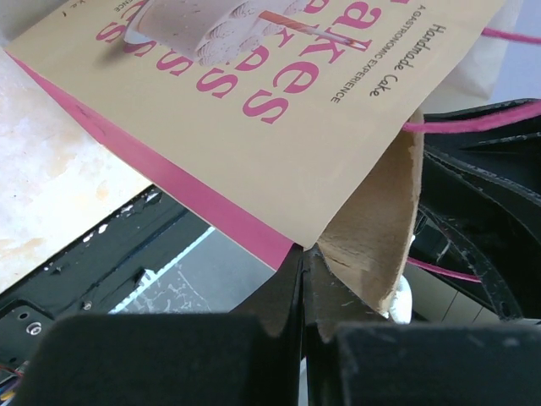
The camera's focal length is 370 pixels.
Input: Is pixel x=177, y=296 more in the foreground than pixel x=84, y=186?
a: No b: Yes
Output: a
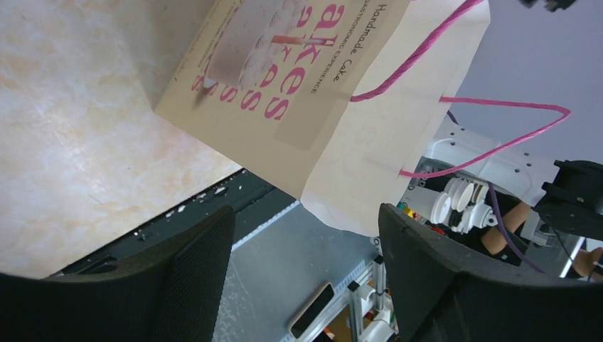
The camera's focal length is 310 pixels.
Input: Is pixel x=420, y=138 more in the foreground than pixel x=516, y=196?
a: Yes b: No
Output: a
